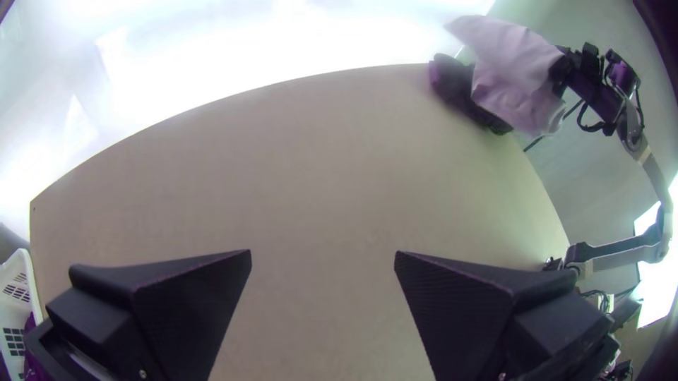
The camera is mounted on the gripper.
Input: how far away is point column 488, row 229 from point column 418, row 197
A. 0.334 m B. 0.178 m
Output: B.
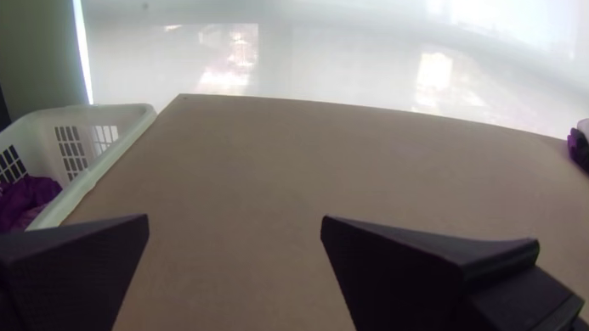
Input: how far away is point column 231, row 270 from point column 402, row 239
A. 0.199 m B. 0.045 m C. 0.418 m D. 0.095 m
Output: A.
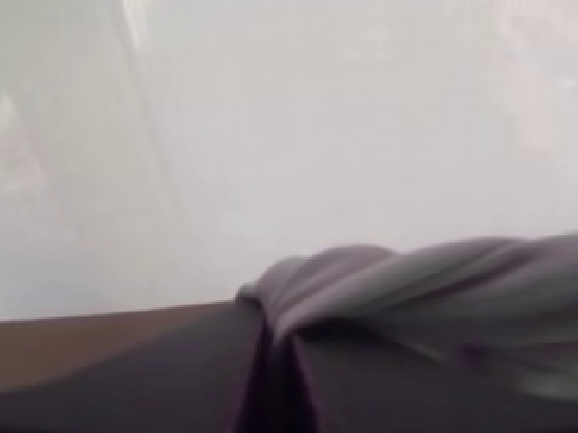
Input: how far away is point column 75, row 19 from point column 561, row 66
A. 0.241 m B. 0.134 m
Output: A.
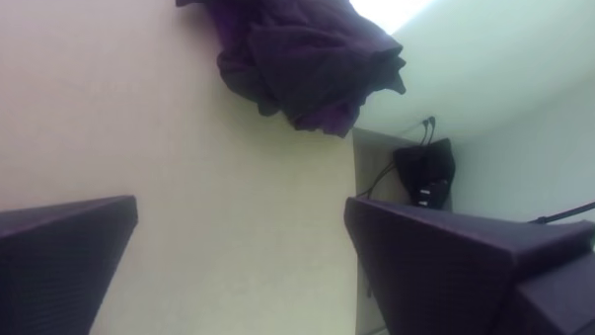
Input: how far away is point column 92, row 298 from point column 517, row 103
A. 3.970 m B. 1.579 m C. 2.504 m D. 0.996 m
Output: B.
